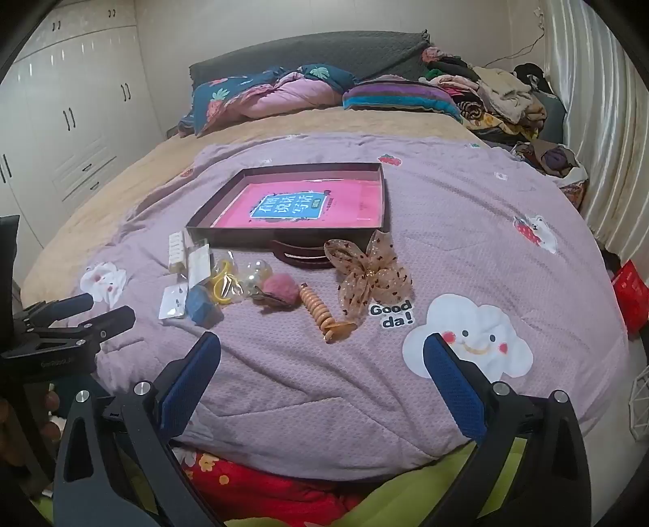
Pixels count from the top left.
Prompt: Is the point at column 223, row 232 out past 43 centimeters from the camera?
Response: no

Prompt: camera to the point at column 381, row 61 distance pls
[cm] Leave out the unit.
Response: 145.7

Prompt: What is the true 3D distance from the point at column 220, row 245 to the point at column 482, row 449 in cm? Leave out the unit.
Response: 38.2

Prompt: Find out if the point at column 220, row 245 is farther than 27 centimeters from the camera
Response: yes

Prompt: What is the true 3D distance from the point at column 223, row 232 to the point at column 318, row 385 in cm? Leave out the unit.
Response: 24.8

